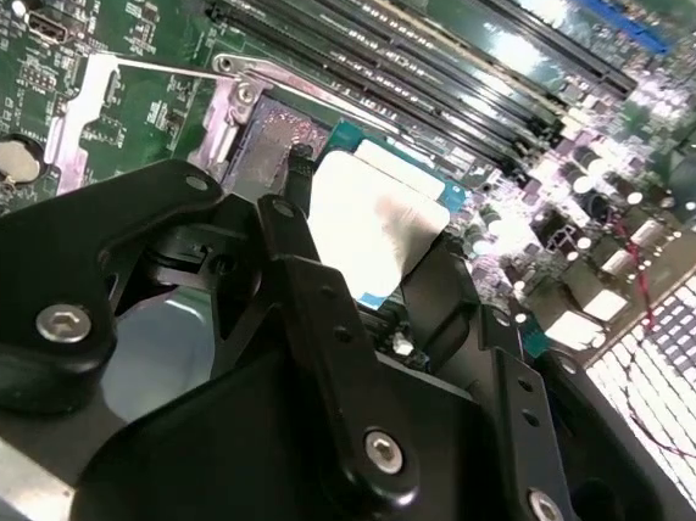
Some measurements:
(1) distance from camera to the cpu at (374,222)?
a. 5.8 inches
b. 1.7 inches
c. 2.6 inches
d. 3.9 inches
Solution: a. 5.8 inches
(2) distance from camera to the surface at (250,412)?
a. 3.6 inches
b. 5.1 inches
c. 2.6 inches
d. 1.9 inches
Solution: c. 2.6 inches
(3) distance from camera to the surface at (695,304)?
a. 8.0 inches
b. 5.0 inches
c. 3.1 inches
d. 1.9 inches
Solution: a. 8.0 inches
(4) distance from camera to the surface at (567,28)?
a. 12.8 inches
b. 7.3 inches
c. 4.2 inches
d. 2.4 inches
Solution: b. 7.3 inches
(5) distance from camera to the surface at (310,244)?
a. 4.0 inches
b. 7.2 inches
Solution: a. 4.0 inches
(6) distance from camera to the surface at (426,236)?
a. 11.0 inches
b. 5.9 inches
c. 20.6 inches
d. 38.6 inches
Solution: b. 5.9 inches
